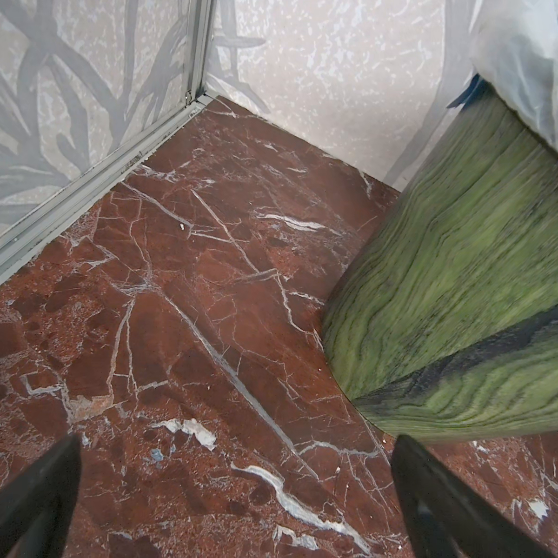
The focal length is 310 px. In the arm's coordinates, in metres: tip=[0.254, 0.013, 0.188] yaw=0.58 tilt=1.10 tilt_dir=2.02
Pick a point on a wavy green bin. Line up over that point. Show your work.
Wavy green bin: pixel (504, 315)
Going straight down, the gripper lands at: (172, 492)
Offset right in the image ≈ 0.151 m
Offset up in the image ≈ 0.068 m
Image right, in the arm's axes = (cos(yaw), sin(yaw)) = (cos(0.58), sin(0.58)) = (0.836, 0.548)
Image up, in the arm's axes = (-sin(yaw), cos(yaw)) = (-0.548, 0.836)
Move = offset right * image right + offset up * image up = 0.151 * (0.836, 0.548) + 0.068 * (-0.548, 0.836) = (0.089, 0.140) m
Target = tip + move = (0.254, 0.013) + (0.089, 0.140) = (0.343, 0.153) m
Length of the move = sqrt(0.089^2 + 0.140^2) = 0.166 m
Lined up to begin with (within 0.02 m)? 0.166 >= 0.02, so no
